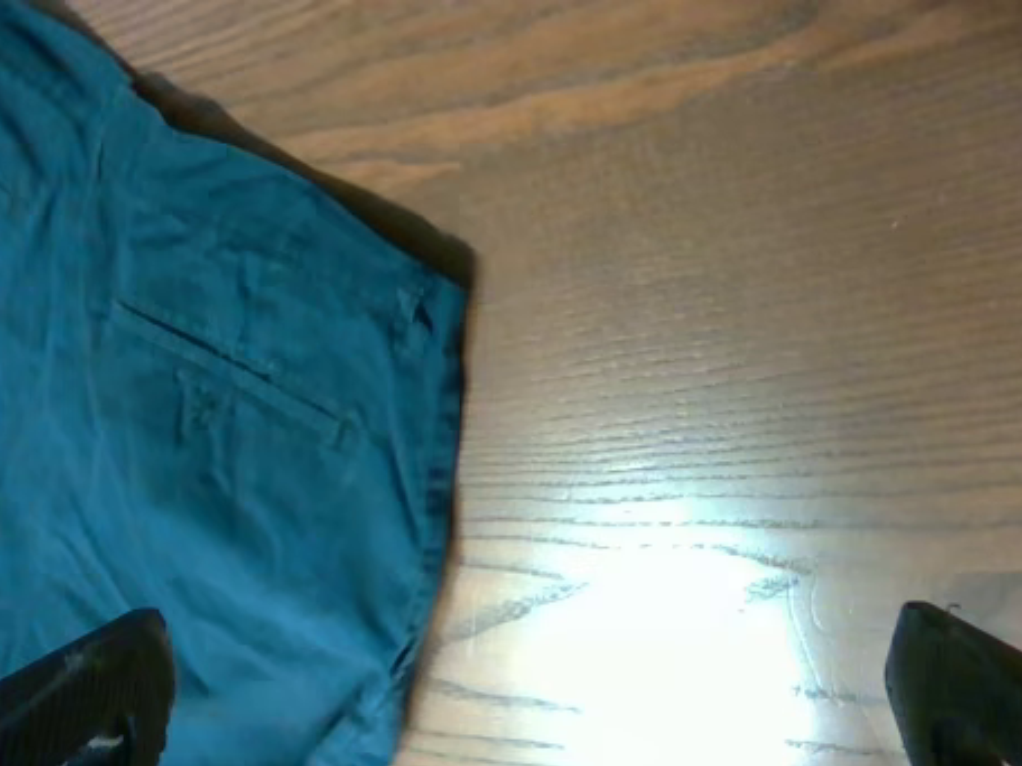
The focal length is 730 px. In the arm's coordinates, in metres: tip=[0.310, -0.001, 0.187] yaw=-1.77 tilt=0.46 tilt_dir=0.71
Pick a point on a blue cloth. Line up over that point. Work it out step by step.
Blue cloth: at (140, 355)
Spot straight below the gripper: (717, 419)
Error right in the picture ≈ -0.285 m
Error up in the picture ≈ 0.015 m
Picture right, in the arm's axes = (cos(yaw), sin(yaw)) = (cos(-1.77), sin(-1.77)) = (-0.198, -0.980)
Picture up, in the arm's axes = (-sin(yaw), cos(yaw)) = (0.980, -0.198)
Move = error right * picture right + error up * picture up = -0.285 * (-0.198, -0.980) + 0.015 * (0.980, -0.198) = (0.071, 0.276) m
Goal = tip + move = (0.310, -0.001) + (0.071, 0.276) = (0.381, 0.275) m
Distance to move = sqrt(0.071^2 + 0.276^2) = 0.285 m
Lined up before moving (within 0.02 m)? 0.285 >= 0.02, so no
